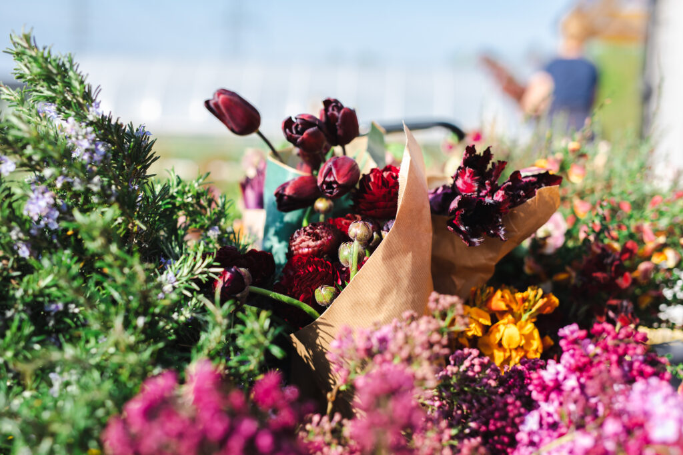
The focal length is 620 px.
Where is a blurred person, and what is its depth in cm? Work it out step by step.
Pixel: (558, 79)
Opposite edges: (533, 116), (589, 18)
Span in the image = sqrt((589 - 533)^2 + (116 - 18)^2) = 113 px
Actual span ≈ 59.9 cm
Distance from the camera = focal length * actual span / span in the image = 620 * 59.9 / 113 = 328.7 cm
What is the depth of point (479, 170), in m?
0.813
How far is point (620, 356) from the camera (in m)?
0.694
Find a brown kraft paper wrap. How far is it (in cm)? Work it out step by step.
Pixel: (379, 275)
Opposite edges: (315, 383), (424, 164)
Span in the image = sqrt((424 - 315)^2 + (383 - 164)^2) = 245 px
Actual span ≈ 29.7 cm
Distance from the camera = focal length * actual span / span in the image = 620 * 29.7 / 245 = 75.2 cm
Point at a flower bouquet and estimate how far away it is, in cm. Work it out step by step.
Pixel: (339, 220)
Opposite edges: (307, 114), (366, 327)
Span in the image = sqrt((366 - 307)^2 + (327 - 114)^2) = 221 px
Actual span ≈ 28.9 cm
Distance from the camera = focal length * actual span / span in the image = 620 * 28.9 / 221 = 81.1 cm
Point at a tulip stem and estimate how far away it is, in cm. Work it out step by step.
Pixel: (286, 301)
Opposite edges: (250, 286), (319, 314)
Span in the image = sqrt((319 - 250)^2 + (314 - 286)^2) = 74 px
Actual span ≈ 9.1 cm
Distance from the camera = focal length * actual span / span in the image = 620 * 9.1 / 74 = 76.2 cm
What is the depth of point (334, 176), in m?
0.817
